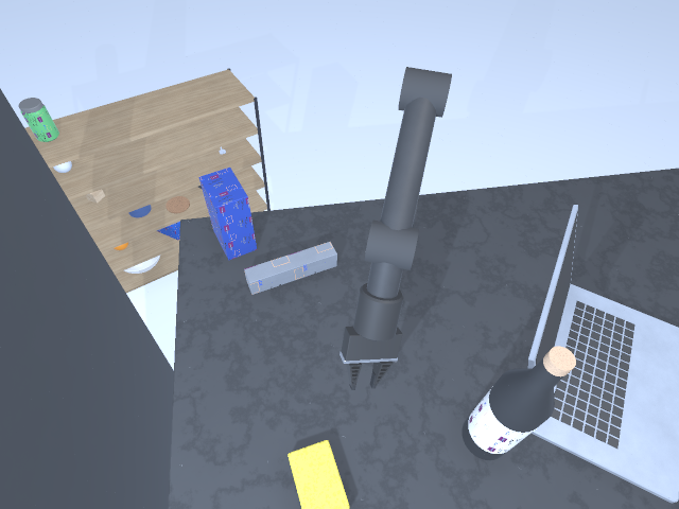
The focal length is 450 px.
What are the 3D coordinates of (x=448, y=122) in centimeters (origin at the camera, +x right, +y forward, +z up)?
(66.7, 275.5, 81.0)

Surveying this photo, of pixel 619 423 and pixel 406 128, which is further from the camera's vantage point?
pixel 619 423

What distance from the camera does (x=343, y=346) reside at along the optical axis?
0.663 meters

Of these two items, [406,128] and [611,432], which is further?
[611,432]

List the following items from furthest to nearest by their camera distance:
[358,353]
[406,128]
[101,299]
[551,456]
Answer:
[101,299], [551,456], [358,353], [406,128]

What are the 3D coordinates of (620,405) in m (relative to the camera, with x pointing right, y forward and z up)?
(0.485, 0.777, -0.261)

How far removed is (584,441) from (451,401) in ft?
0.714

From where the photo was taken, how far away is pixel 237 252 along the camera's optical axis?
946mm

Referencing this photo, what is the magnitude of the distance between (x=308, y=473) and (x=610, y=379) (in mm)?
559

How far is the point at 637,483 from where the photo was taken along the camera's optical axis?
0.703 m

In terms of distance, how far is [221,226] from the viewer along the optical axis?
866 mm

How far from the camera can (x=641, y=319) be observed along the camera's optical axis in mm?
886

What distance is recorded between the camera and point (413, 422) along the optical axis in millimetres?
758

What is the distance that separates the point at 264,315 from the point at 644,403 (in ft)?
2.285

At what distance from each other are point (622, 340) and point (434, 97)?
0.614 m

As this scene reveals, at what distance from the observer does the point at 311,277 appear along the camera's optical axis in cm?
93.3

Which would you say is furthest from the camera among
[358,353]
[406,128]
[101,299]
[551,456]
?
[101,299]

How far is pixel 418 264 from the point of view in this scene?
3.163ft

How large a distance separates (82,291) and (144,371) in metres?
0.431

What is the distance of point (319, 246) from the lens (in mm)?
928

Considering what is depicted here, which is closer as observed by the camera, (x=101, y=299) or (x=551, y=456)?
(x=551, y=456)

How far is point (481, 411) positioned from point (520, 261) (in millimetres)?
428

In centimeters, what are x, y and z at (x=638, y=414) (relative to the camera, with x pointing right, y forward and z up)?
(51.2, 77.0, -27.4)
